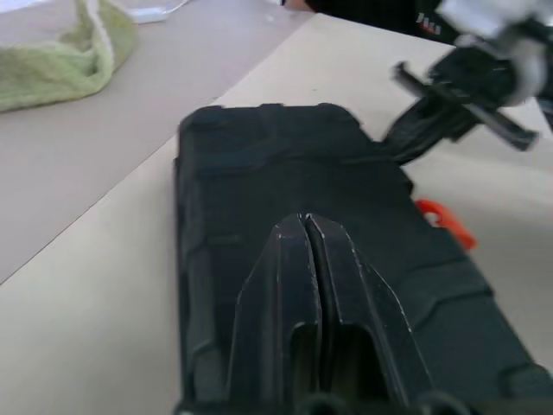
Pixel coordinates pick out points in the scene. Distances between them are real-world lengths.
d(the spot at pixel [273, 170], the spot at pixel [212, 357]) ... 4.3 inches
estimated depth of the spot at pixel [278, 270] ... 2.6 inches
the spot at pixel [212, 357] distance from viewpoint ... 4.8 inches
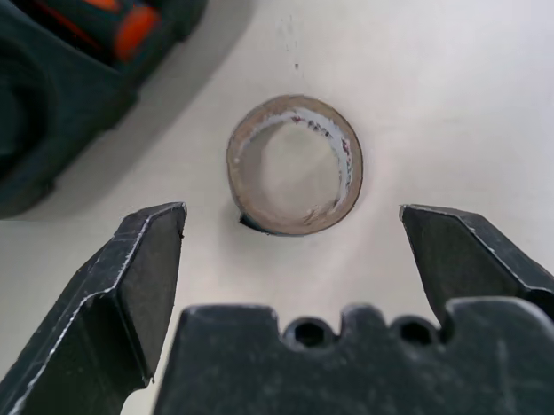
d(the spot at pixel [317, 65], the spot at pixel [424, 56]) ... 1.6 inches
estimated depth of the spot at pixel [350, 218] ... 4.9 inches
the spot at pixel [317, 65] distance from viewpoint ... 5.2 inches
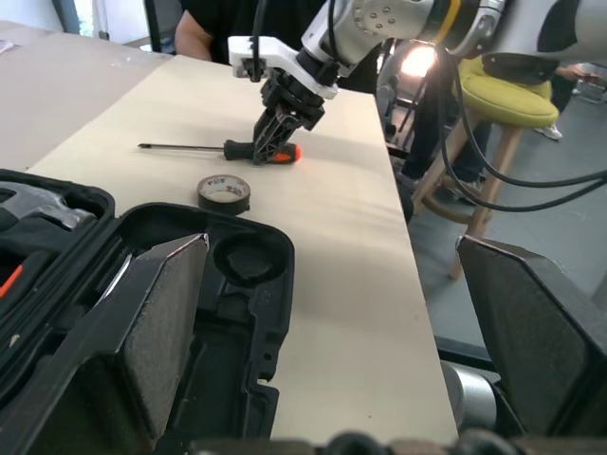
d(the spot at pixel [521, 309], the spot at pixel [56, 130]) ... 18.2 inches
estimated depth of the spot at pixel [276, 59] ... 13.6 inches
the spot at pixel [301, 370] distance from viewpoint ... 9.4 inches
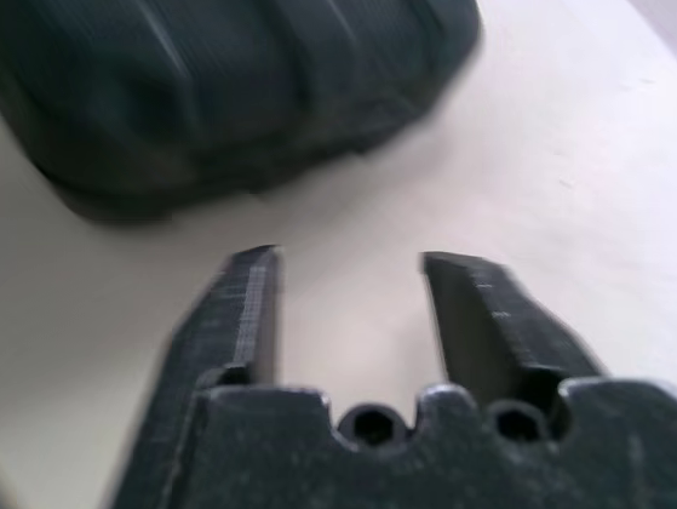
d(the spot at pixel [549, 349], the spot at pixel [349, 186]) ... 3.7 inches
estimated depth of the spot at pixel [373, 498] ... 2.0 inches
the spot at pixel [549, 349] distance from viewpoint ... 2.7 inches
